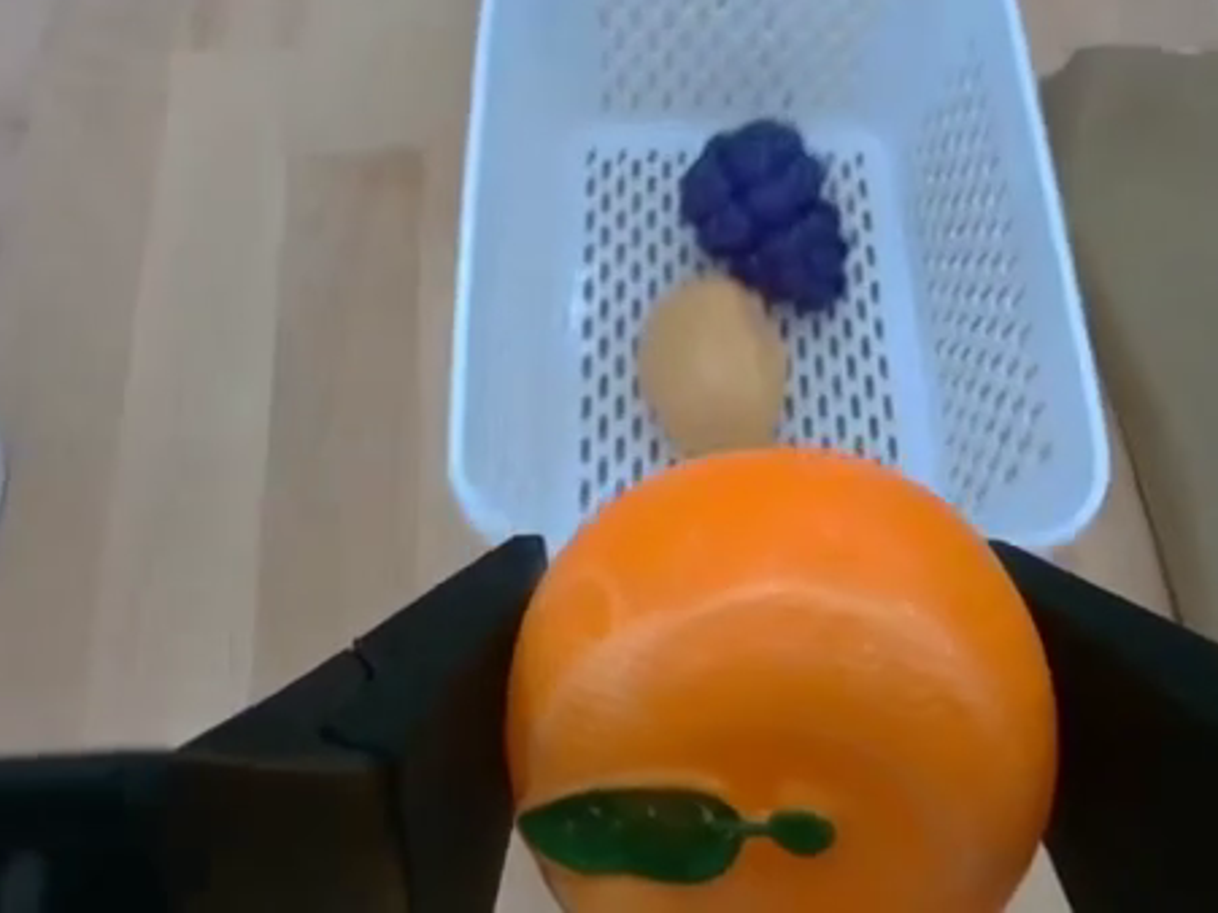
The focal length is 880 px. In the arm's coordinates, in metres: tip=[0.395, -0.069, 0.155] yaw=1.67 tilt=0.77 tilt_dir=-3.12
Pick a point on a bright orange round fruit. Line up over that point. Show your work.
Bright orange round fruit: pixel (784, 676)
Spot straight below the gripper: (773, 588)
Error right in the image ~ -0.005 m
Error up in the image ~ -0.016 m
Image right, in the arm's axes = (cos(yaw), sin(yaw)) = (cos(1.67), sin(1.67)) = (-0.099, 0.995)
Image up, in the arm's axes = (-sin(yaw), cos(yaw)) = (-0.995, -0.099)
Move = error right * image right + error up * image up = -0.005 * (-0.099, 0.995) + (-0.016) * (-0.995, -0.099) = (0.016, -0.003) m
Goal = tip + move = (0.395, -0.069) + (0.016, -0.003) = (0.411, -0.072) m
Distance to move = sqrt(0.016**2 + (-0.003)**2) = 0.016 m
Lined up to begin with (within 0.02 m)? 0.016 < 0.02, so yes
